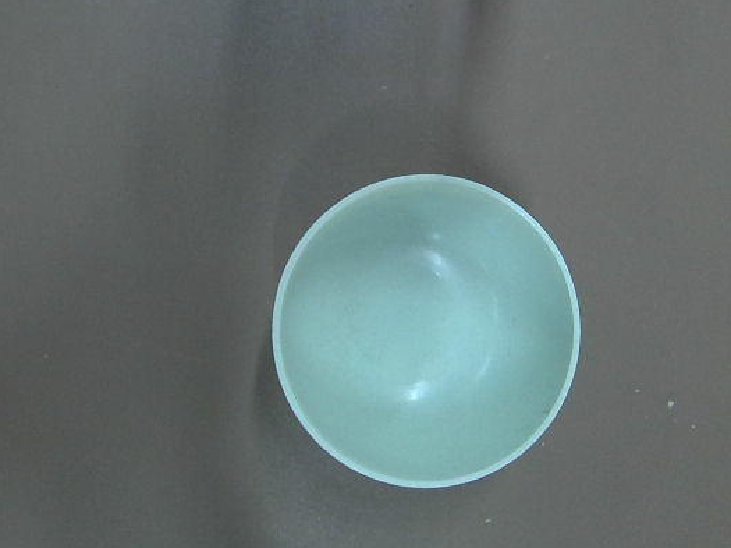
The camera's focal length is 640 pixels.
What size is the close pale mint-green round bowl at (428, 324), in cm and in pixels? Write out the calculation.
Actual span ≈ 13.5 cm
Opposite edges: (377, 183), (475, 479)
Span in pixels = √((475 - 377)² + (479 - 183)²) = 312 px
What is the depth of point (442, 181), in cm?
28.4
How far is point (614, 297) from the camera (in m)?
0.344
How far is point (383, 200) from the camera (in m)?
0.295
